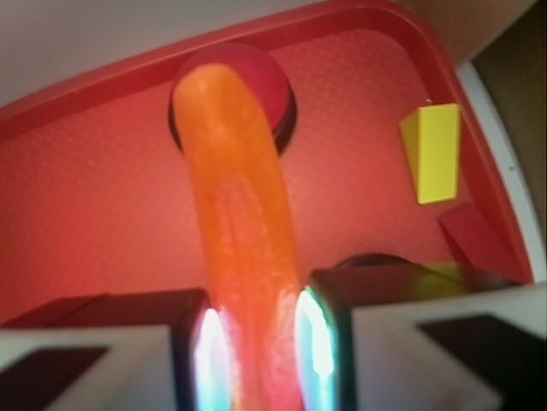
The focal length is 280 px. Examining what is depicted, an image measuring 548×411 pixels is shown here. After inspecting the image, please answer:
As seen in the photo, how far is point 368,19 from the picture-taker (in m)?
0.205

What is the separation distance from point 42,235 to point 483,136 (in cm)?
31.8

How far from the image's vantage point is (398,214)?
0.640ft

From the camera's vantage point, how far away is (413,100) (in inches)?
8.12

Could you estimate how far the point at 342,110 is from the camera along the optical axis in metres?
0.203

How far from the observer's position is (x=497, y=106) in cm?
21.2

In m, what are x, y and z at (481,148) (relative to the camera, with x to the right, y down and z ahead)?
(0.157, -0.043, 0.189)

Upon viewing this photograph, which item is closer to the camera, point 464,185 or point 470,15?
point 470,15

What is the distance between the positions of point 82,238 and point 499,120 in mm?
330

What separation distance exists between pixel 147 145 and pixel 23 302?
0.138m

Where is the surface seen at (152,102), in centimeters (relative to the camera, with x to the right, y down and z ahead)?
(-7.7, -7.7, 20.0)

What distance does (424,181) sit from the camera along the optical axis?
0.191 meters

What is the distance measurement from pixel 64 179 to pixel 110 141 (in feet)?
0.137

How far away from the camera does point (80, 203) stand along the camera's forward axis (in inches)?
7.45

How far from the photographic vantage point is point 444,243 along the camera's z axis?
194mm

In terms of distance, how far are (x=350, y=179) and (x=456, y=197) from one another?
81 millimetres

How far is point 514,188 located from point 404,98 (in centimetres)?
11.5

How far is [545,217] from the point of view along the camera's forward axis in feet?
0.656

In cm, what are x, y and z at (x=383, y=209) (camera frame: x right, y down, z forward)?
(8.6, 0.0, 19.5)
